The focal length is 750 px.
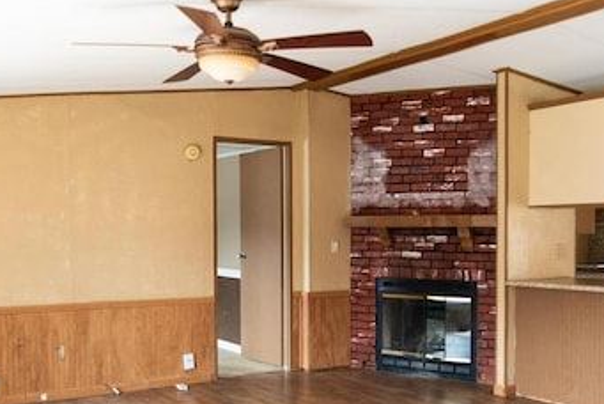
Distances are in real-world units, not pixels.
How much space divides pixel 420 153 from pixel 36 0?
142 inches

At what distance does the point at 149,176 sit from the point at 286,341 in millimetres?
1852

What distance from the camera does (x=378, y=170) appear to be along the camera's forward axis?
21.5 ft

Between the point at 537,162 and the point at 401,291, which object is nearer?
the point at 537,162

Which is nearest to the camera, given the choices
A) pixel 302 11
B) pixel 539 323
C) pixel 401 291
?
pixel 302 11

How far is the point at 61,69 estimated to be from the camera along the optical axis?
15.7 ft

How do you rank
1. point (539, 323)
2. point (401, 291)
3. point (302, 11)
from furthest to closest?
point (401, 291), point (539, 323), point (302, 11)

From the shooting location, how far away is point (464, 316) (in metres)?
5.98

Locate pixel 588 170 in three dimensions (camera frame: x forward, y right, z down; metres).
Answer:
(4.99, 1.93, -0.21)

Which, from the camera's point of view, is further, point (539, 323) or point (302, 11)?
point (539, 323)

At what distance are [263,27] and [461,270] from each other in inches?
110

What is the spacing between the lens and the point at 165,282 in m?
5.98

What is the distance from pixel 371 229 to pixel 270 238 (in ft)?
3.00

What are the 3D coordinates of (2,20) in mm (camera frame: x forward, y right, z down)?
(3600, -1361, -822)

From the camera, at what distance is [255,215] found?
23.0ft

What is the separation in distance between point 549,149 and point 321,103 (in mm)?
2106

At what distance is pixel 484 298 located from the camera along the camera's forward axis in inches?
231

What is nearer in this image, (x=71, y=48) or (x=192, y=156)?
(x=71, y=48)

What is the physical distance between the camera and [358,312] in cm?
661

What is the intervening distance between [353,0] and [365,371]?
11.7 feet

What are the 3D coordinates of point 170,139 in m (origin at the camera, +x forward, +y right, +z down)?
(6.04, -1.02, -0.49)

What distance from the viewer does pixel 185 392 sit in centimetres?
566

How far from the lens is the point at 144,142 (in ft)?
19.5
